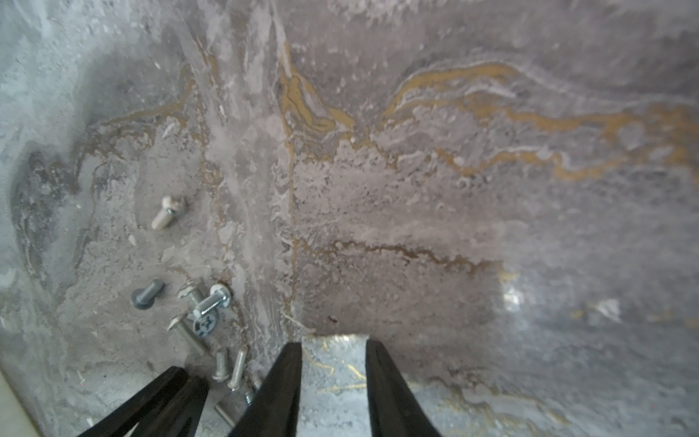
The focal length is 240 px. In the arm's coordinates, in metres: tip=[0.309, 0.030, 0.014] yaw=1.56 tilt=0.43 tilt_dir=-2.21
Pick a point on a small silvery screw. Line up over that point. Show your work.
Small silvery screw: pixel (222, 375)
Going straight down, the gripper lands at: (342, 343)
Offset right in the image: about -0.066 m
Offset up in the image: about -0.035 m
Image right, in the arm's axes = (cos(yaw), sin(yaw)) = (cos(1.56), sin(1.56)) = (0.011, 1.000)
Image up, in the arm's axes = (-sin(yaw), cos(yaw)) = (-1.000, 0.011)
Move = offset right * image right + offset up * image up = -0.066 * (0.011, 1.000) + (-0.035) * (-1.000, 0.011) = (0.034, -0.066) m
New position = tip + move = (0.309, 0.030) + (0.034, -0.066) = (0.343, -0.036) m
Length of the move = sqrt(0.034^2 + (-0.066)^2) = 0.074 m
Already lined up (within 0.02 m)? 0.074 >= 0.02, so no
